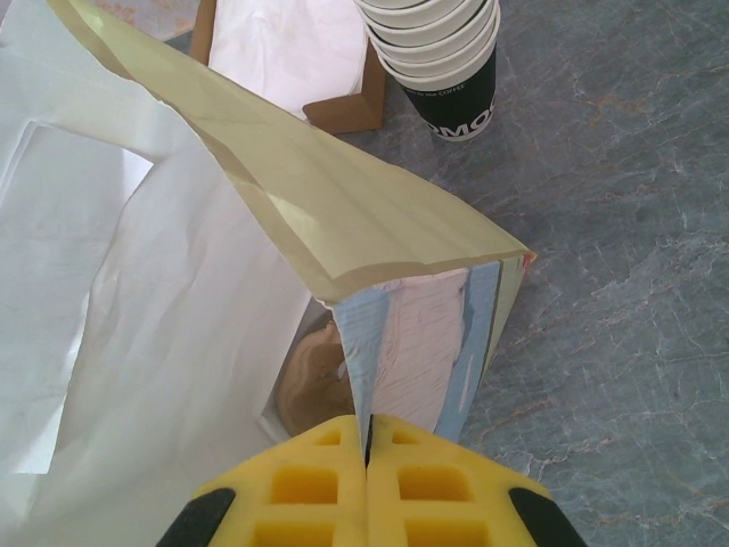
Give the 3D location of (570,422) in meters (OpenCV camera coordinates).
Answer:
(0.147, 0.111, 0.323)

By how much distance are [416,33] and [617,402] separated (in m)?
0.28

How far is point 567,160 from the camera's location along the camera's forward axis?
36.9 centimetres

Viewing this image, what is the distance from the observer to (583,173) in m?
0.36

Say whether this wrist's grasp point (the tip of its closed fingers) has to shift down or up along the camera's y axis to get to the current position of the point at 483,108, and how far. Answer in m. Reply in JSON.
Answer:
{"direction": "up", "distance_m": 0.168}

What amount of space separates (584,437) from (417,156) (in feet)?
0.89

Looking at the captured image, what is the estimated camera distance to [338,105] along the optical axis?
406mm

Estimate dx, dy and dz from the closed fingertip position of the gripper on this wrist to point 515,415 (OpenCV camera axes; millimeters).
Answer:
(111, 76, 244)

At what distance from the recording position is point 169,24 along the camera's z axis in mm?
596

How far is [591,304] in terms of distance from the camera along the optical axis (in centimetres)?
33.7

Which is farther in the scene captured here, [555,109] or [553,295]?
[555,109]

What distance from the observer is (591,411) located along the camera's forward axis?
320mm

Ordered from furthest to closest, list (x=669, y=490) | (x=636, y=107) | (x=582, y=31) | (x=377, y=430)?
(x=582, y=31) > (x=636, y=107) > (x=669, y=490) > (x=377, y=430)

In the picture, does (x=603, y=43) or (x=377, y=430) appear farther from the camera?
(x=603, y=43)

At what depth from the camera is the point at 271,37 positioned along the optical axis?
1.469 ft

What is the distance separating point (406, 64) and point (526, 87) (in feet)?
0.51

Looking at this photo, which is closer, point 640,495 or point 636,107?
point 640,495

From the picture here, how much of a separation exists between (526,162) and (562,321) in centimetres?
13.8

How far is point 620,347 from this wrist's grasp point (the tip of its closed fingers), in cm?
29.5

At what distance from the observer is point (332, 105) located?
0.41 metres

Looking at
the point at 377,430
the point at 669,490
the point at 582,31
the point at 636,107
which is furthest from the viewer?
the point at 582,31

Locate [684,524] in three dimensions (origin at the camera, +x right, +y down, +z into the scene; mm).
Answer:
(205, 166, 287)

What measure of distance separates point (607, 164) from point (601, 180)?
0.047 feet

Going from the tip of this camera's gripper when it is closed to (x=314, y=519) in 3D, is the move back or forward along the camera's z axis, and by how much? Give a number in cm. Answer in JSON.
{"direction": "back", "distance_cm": 3.5}

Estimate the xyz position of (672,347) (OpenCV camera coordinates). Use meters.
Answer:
(0.215, 0.055, 0.312)

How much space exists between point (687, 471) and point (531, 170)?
24.5cm

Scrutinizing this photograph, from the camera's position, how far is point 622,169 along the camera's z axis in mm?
352
